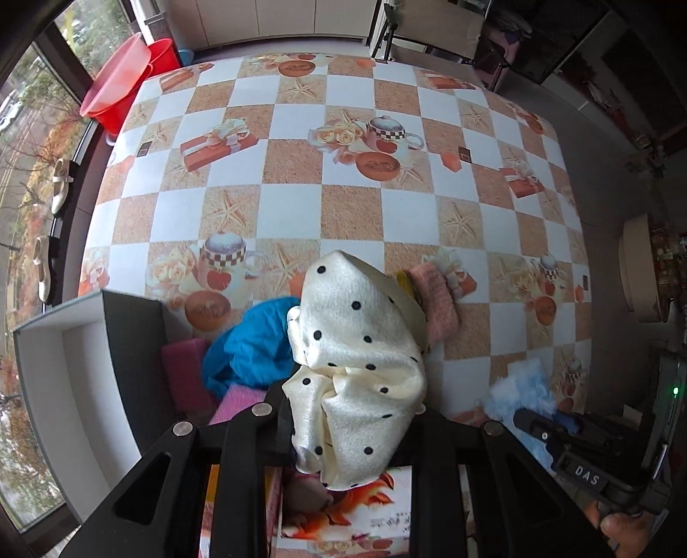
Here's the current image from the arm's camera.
<question>Find the distance between the polka-dot cloth and the camera. Answer null if you can't see it.</question>
<answer>Around 2.7 inches.</answer>
